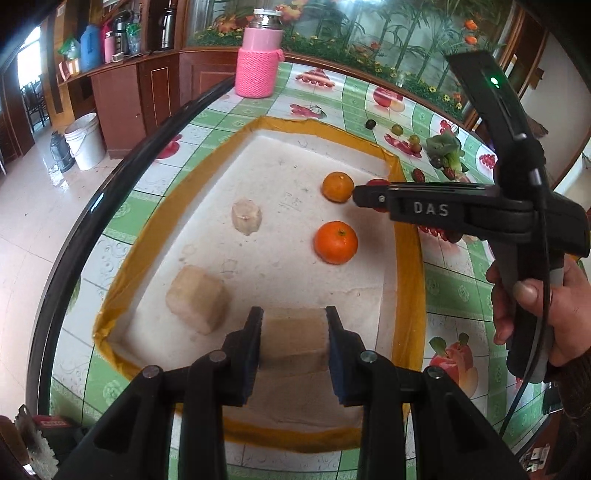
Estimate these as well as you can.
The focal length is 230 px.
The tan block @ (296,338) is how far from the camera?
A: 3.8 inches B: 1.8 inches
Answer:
A
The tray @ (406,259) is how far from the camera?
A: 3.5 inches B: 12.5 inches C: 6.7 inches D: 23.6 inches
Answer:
C
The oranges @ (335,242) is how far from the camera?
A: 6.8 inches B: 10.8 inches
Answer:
A
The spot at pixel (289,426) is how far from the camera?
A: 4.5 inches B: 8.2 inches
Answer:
A
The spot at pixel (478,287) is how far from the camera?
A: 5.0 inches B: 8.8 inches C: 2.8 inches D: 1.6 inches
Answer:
B
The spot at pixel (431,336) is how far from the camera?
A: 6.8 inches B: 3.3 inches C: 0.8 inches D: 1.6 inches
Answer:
A
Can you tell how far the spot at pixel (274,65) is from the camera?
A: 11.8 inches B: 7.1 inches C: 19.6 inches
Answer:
A
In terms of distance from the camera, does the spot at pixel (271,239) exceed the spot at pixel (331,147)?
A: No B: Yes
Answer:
A
